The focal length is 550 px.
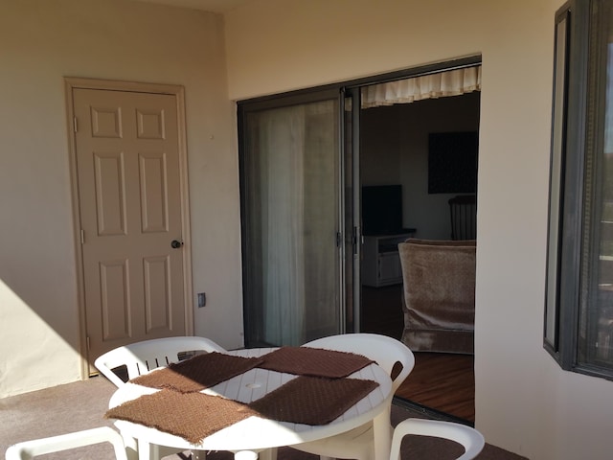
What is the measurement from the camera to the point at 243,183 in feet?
15.8

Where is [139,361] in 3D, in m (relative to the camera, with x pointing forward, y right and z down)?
(2.49, -0.75, 0.59)

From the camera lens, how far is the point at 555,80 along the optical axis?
2.48 metres

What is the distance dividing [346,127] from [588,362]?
2.15 metres

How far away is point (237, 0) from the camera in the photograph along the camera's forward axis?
4324 mm

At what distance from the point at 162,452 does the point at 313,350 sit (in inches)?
27.9

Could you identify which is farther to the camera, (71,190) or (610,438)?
(71,190)

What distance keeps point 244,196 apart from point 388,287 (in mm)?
2914

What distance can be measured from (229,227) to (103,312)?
1237 millimetres

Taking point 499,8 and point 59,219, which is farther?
point 59,219

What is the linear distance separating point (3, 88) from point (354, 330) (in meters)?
2.92

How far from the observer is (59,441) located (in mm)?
1752

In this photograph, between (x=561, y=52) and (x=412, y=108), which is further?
(x=412, y=108)

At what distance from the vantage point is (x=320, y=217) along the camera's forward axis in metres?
4.06

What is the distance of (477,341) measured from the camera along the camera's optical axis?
3018 millimetres

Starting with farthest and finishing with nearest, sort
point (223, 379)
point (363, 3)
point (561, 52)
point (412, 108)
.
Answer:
point (412, 108) → point (363, 3) → point (561, 52) → point (223, 379)

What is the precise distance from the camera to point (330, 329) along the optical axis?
4059 mm

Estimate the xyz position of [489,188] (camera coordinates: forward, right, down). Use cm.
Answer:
(289, 96, -22)

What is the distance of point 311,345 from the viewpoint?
8.52 ft

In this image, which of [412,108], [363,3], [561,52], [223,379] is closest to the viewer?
[223,379]

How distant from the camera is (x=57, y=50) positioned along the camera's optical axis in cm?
394

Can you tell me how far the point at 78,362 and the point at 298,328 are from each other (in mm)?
1666

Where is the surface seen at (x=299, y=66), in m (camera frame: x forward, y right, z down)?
(4.02, -0.05, -1.18)
